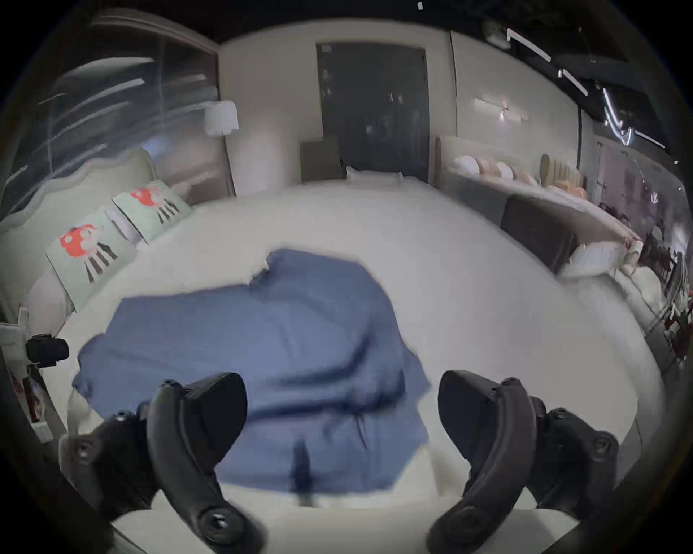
Prompt: How much distance separates the camera from the surface at (374, 287)? Report lengths in meters.
Response: Approx. 0.33 metres

Prompt: From the surface at (455, 177), how far is the surface at (318, 153)? Report lengths in meters.
Response: Approx. 1.65 metres

Prompt: nearer the camera? the surface at (439, 447) or the surface at (322, 109)
Response: The surface at (439, 447)

